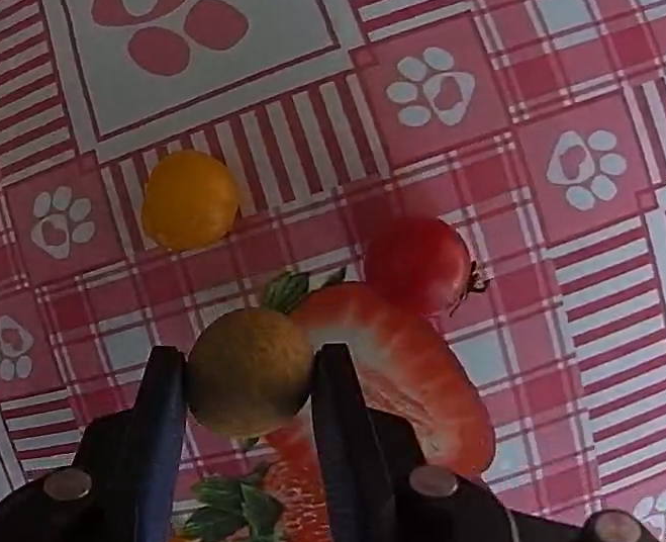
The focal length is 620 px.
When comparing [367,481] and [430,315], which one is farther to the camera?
[430,315]

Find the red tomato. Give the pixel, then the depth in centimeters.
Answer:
(416, 266), 13.2 centimeters

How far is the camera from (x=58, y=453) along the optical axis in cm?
15.8

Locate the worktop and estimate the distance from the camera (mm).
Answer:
[463, 5], 134 mm

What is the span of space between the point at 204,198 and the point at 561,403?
0.316ft

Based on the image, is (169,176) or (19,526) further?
(169,176)

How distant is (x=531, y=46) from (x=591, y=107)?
0.020m

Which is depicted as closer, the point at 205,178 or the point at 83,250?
the point at 205,178

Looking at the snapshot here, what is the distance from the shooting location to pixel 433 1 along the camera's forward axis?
135 millimetres

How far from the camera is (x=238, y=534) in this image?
0.154m

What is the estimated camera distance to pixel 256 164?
0.471ft

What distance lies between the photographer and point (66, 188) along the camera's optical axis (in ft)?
0.490

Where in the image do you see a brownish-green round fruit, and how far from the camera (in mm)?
(250,372), 112 mm

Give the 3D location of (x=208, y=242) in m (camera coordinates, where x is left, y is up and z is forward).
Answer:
(0.028, 0.006, 0.137)

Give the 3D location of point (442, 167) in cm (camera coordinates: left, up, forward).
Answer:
(-2.5, 2.3, 13.9)

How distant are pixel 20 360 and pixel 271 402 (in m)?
0.084

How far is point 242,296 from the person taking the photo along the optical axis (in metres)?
0.147

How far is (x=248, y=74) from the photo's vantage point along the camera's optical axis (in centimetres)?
14.2

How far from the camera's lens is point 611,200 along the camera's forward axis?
136 millimetres

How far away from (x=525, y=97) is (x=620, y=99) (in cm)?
2.4
